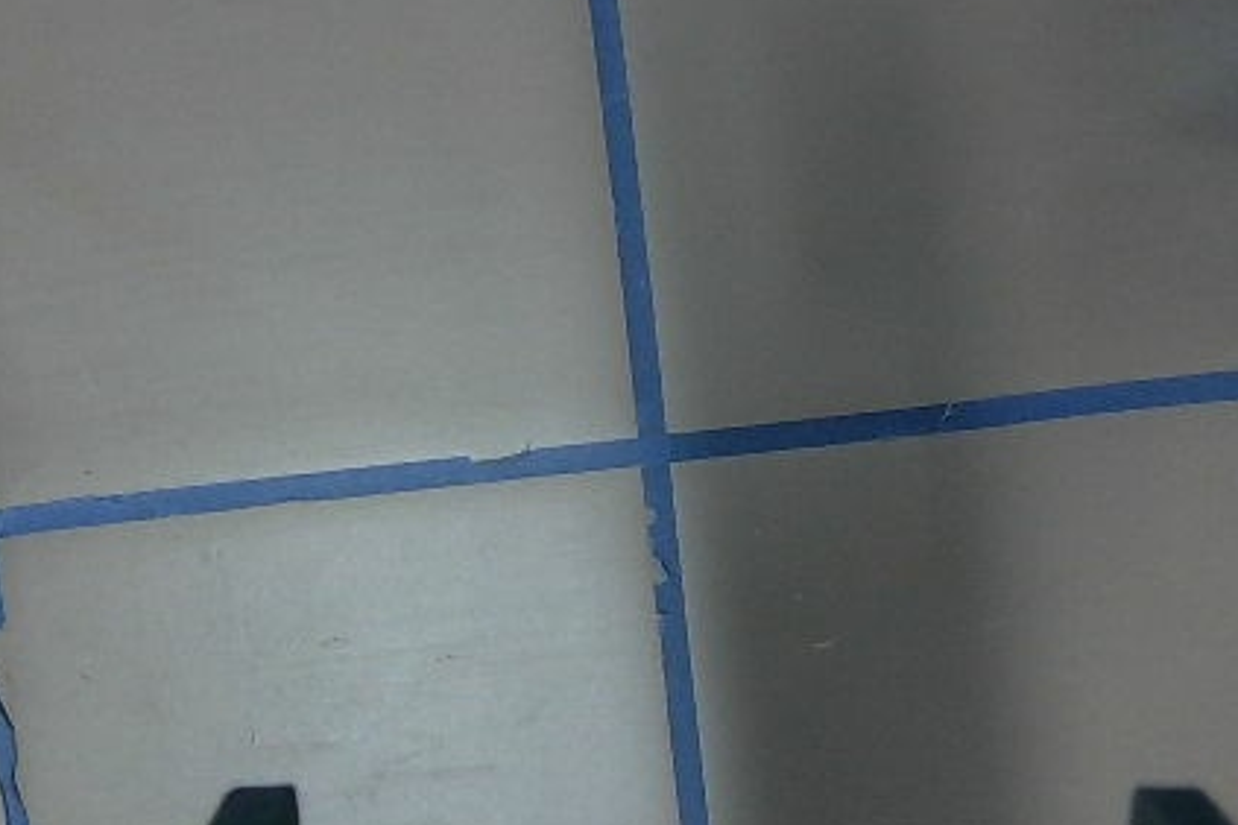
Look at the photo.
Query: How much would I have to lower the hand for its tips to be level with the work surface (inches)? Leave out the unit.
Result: 12.2
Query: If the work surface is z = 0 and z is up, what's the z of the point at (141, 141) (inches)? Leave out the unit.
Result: 0.0
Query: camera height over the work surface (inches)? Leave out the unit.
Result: 18.4
